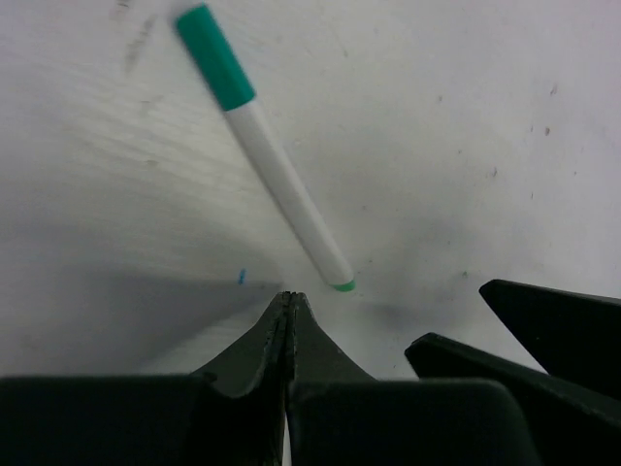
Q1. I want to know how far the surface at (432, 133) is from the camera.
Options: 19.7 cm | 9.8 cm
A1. 19.7 cm

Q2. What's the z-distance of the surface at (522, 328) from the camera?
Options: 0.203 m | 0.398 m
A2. 0.203 m

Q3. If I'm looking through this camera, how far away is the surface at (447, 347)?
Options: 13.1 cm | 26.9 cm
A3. 13.1 cm

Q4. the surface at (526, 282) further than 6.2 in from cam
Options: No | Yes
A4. Yes

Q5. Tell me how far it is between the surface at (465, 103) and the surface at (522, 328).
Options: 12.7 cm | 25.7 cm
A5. 12.7 cm

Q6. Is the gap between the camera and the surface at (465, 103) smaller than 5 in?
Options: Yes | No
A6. No

